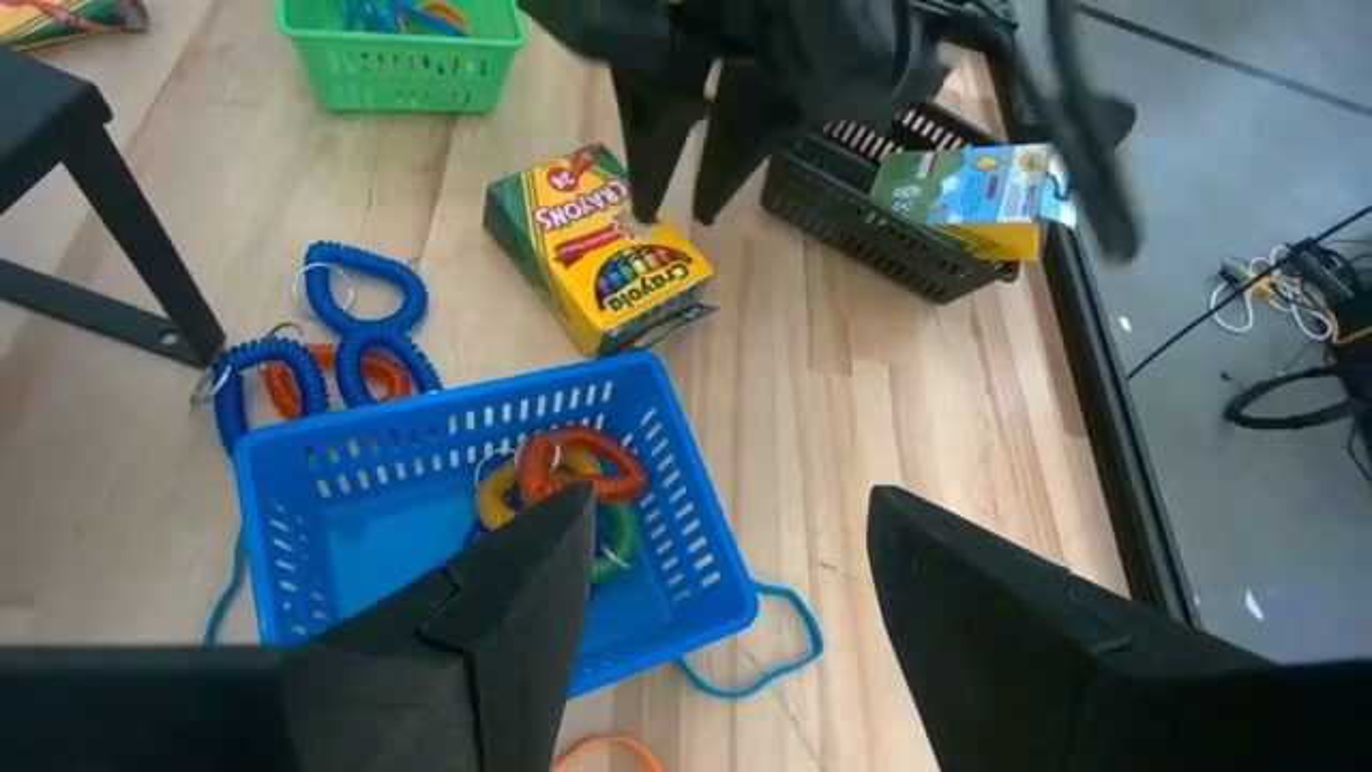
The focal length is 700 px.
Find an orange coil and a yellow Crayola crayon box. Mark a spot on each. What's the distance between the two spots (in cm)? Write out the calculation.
Orange coil: pixel (616, 490), depth: about 27.9 cm
Yellow Crayola crayon box: pixel (616, 277), depth: about 32.1 cm
Offset in the image plane: about 9.2 cm
Depth offset = 32.1 - 27.9 = 4.2 cm
Total distance = sqrt(offset in the image plane^2 + depth offset^2) = sqrt(9.2^2 + 4.2^2) = 10.1 cm
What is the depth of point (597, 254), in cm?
32.6
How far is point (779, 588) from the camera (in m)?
0.311
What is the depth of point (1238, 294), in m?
1.913
